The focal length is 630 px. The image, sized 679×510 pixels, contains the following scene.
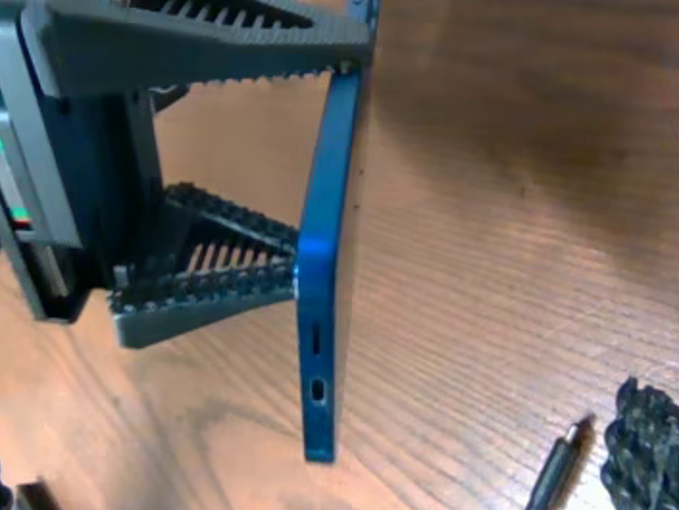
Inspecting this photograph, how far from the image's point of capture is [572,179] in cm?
23.3

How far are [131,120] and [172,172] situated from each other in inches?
10.47

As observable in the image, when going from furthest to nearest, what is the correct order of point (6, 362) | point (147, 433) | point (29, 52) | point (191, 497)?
point (6, 362) > point (147, 433) > point (191, 497) > point (29, 52)

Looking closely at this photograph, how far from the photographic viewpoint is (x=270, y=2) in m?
0.158

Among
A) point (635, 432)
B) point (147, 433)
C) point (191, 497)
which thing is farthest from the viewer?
point (147, 433)

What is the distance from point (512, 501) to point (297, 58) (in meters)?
0.179

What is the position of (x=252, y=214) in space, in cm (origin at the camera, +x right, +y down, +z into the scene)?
(-3.2, -1.5, 22.6)

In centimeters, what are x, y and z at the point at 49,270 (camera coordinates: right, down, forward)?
(-8.8, 0.5, 18.1)

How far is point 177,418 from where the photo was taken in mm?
407

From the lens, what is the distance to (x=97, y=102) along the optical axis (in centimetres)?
17.2

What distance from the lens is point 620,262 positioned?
0.218m

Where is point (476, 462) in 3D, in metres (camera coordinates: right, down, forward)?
(0.053, 0.081, 0.250)

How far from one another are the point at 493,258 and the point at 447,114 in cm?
6.9

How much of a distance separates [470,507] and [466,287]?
0.086 metres

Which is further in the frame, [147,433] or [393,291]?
[147,433]

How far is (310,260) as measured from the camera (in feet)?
0.365

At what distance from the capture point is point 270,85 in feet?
1.229

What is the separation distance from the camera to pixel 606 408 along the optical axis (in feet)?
0.711

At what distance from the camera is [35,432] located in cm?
59.3

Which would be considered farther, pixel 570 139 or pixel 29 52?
pixel 570 139

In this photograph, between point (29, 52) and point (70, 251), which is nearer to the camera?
point (29, 52)

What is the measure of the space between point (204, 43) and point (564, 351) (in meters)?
0.164

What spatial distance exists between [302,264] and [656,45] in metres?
0.170
